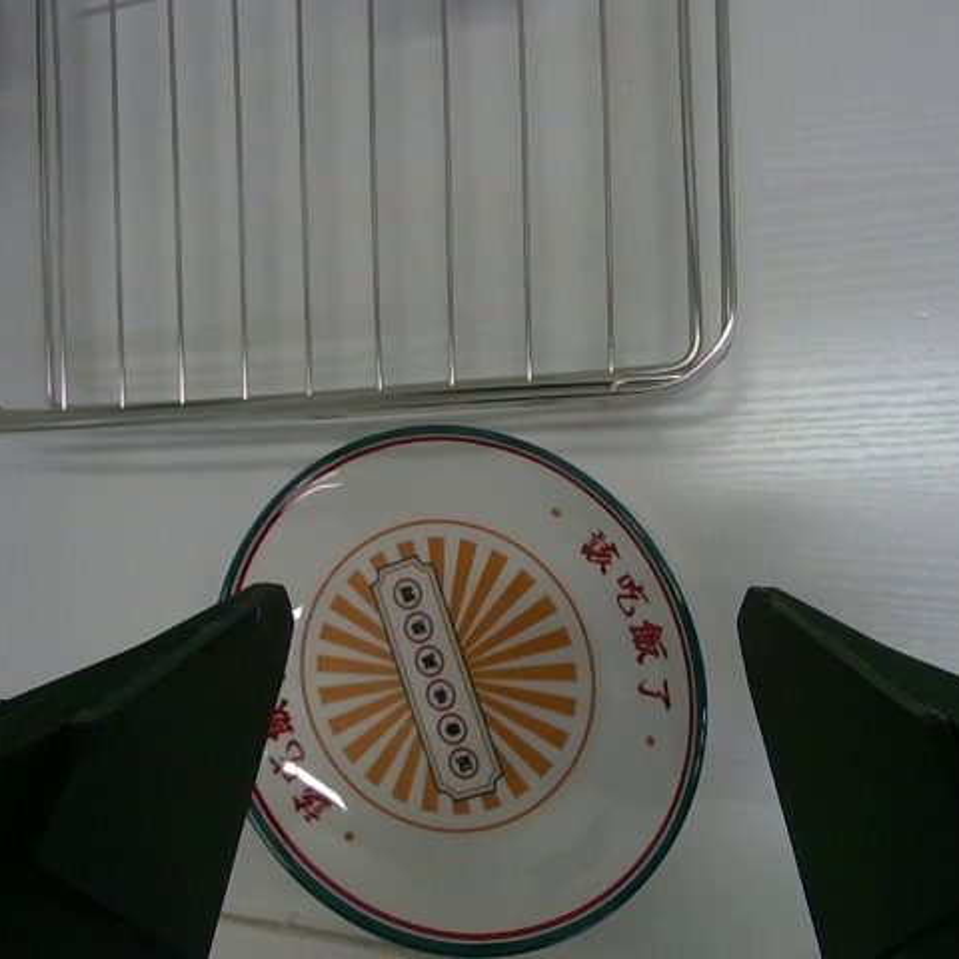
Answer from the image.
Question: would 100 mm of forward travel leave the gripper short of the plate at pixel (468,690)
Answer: no

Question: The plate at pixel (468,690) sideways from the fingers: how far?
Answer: left by 17 mm

